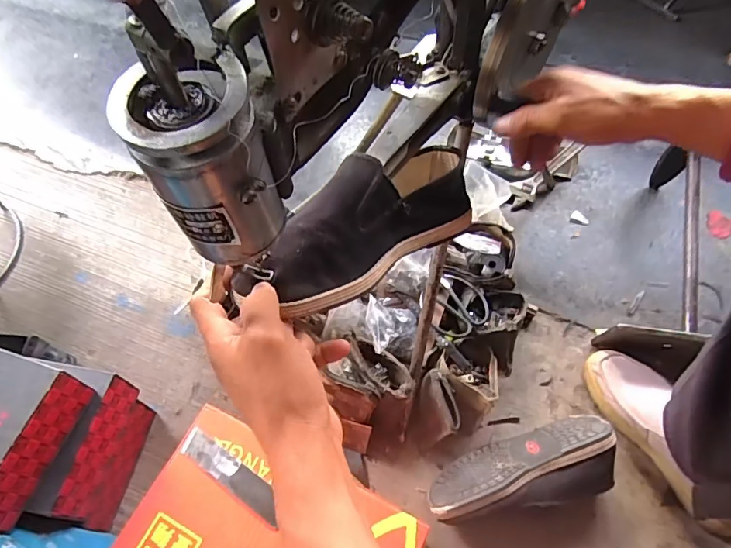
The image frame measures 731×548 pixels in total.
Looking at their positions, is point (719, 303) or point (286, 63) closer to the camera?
point (286, 63)

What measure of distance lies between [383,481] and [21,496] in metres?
0.437

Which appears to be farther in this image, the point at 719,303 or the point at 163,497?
the point at 719,303

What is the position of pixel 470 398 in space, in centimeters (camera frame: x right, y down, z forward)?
(14.9, 17.6, 67.5)

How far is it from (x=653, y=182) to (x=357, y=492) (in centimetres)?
75.3

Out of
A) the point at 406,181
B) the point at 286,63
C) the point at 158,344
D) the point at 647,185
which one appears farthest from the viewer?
the point at 647,185

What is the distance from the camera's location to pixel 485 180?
847 mm

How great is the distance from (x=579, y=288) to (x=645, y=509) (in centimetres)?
33.6

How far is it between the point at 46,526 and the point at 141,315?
0.354m

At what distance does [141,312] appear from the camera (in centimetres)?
80.7

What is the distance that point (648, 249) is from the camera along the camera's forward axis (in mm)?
838

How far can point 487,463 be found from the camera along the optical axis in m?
0.643

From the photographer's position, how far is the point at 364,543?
248 millimetres

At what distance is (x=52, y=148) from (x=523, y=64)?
0.945 m

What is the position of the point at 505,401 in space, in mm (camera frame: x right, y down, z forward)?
(216, 195, 734)

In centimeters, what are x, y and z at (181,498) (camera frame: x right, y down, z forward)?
(-21.8, 26.6, 55.6)

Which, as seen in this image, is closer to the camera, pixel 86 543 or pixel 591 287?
pixel 86 543

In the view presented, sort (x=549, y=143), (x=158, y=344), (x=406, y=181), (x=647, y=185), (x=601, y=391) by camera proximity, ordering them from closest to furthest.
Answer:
(x=549, y=143)
(x=406, y=181)
(x=601, y=391)
(x=158, y=344)
(x=647, y=185)

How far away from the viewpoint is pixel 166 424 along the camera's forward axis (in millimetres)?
712

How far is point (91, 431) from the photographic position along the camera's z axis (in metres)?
0.568

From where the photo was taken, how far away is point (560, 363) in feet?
2.495

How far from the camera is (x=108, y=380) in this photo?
59.3 cm

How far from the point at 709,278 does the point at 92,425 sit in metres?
0.956
